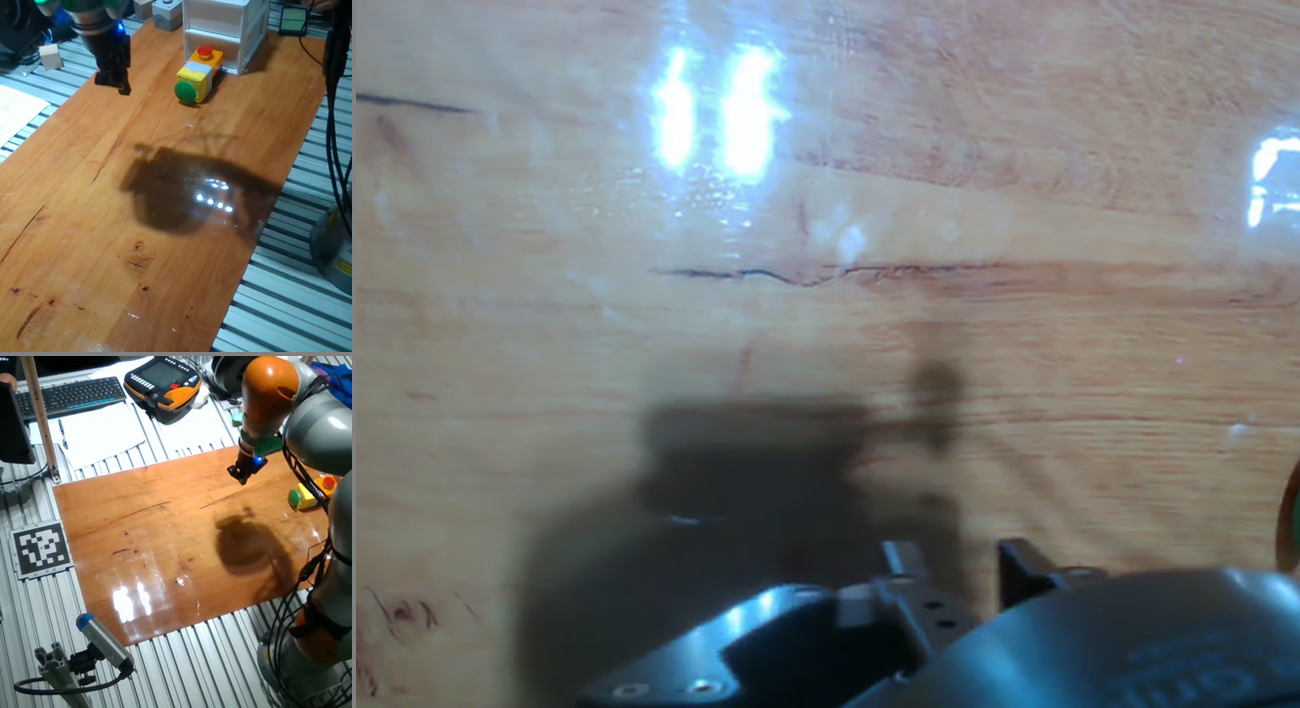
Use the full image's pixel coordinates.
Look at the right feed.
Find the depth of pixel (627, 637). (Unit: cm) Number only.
42.7
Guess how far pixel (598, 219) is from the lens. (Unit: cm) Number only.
39.9
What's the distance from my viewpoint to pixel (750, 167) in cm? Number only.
40.6
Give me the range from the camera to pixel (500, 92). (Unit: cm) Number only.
38.6
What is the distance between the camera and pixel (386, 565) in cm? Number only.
40.6
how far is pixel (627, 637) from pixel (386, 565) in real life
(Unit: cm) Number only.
11.6
